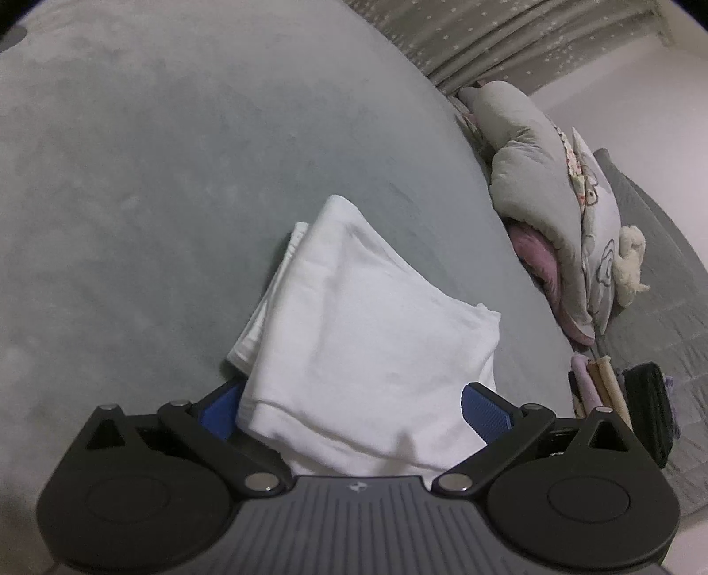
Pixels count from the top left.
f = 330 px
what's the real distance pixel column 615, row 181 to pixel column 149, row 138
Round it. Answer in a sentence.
They're about 187 centimetres apart.

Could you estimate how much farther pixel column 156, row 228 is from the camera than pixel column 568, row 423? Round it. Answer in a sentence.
That's about 5 centimetres.

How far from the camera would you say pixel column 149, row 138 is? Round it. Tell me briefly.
Close to 14 centimetres.

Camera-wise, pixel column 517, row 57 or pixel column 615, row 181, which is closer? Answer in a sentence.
Pixel column 615, row 181 is closer.

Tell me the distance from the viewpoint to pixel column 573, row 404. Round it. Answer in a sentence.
I'd say 63 centimetres.

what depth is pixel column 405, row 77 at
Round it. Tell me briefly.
Approximately 78 centimetres.

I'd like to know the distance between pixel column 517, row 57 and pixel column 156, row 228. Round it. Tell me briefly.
About 271 centimetres, straight-line.

